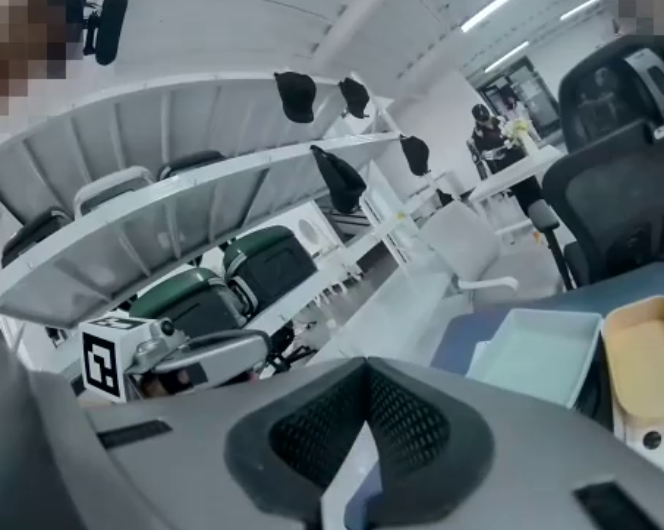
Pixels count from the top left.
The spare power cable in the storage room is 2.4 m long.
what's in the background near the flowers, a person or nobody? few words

a person in dark clothes

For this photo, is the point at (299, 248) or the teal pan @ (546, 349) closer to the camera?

teal pan @ (546, 349)

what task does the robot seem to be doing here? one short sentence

No clear task is visible; the gripper is just near some trays and a shelf, holding nothing obvious.

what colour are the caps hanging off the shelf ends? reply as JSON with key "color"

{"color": "black"}

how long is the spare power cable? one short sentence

The spare power cable is 2.4 m long.

